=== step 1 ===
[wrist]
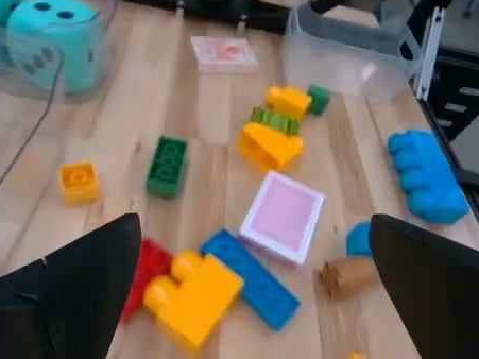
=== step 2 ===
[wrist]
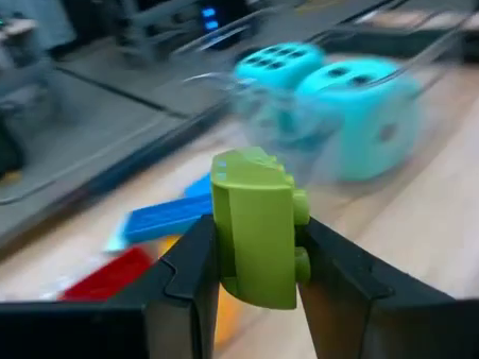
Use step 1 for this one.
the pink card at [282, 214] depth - 0.347 m
